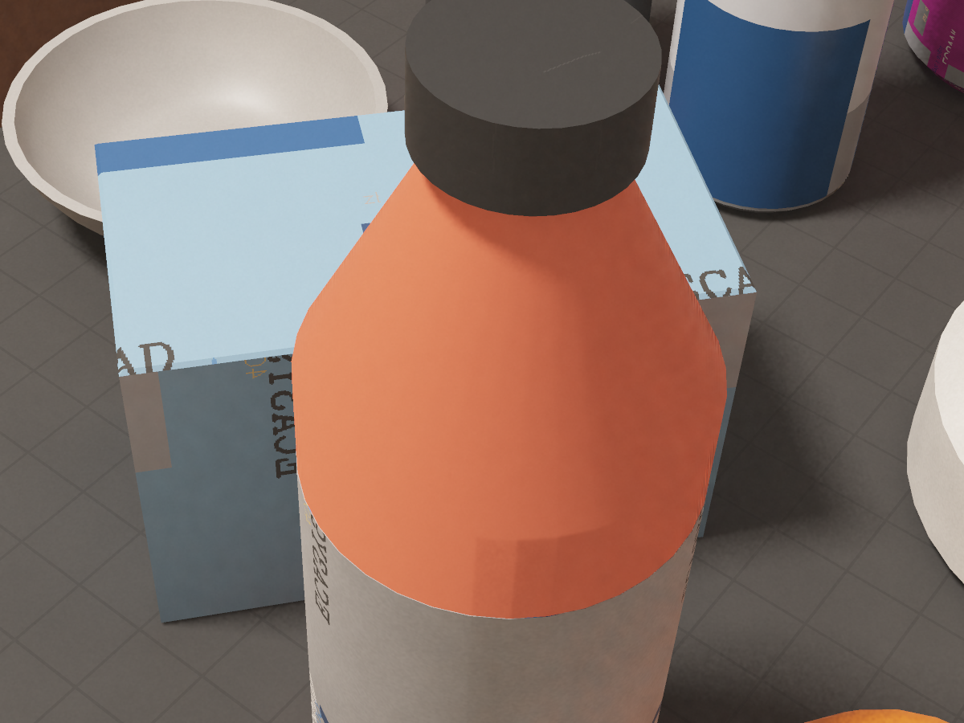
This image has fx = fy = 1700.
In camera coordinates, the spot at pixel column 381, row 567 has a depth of 230 millimeters.
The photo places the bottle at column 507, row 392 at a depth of 210 millimeters.
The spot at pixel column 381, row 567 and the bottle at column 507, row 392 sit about 36 millimeters from each other.
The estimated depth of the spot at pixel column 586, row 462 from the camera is 215 millimeters.
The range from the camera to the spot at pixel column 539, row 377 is 209 millimeters.
